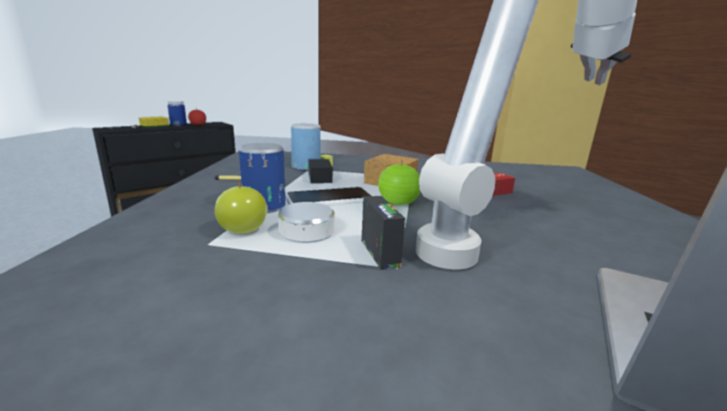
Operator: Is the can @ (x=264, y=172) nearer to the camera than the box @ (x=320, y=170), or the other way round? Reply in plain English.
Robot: Measured from the camera, the closer of the box @ (x=320, y=170) and the can @ (x=264, y=172) is the can.
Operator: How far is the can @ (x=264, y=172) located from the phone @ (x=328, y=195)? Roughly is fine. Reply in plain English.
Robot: Between the can @ (x=264, y=172) and the phone @ (x=328, y=195), the distance is 15 centimetres.
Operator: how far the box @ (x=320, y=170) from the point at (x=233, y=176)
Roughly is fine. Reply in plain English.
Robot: The segment joining the box @ (x=320, y=170) and the point at (x=233, y=176) has a length of 19 centimetres.
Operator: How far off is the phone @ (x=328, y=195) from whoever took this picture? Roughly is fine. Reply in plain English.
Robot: The camera sees the phone @ (x=328, y=195) at a depth of 69 centimetres.
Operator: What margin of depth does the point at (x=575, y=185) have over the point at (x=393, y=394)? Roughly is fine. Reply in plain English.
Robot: Along the optical axis, the point at (x=575, y=185) lies beyond the point at (x=393, y=394) by 60 centimetres.
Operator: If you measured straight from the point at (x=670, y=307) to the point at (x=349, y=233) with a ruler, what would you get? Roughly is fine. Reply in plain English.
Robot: From the point at (x=670, y=307) to the point at (x=349, y=233) it is 39 centimetres.
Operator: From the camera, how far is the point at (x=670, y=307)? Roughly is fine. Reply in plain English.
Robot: Looking through the camera, the point at (x=670, y=307) is about 22 centimetres away.
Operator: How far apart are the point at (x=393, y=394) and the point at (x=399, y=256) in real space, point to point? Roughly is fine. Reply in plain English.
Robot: The point at (x=393, y=394) and the point at (x=399, y=256) sit about 19 centimetres from each other.
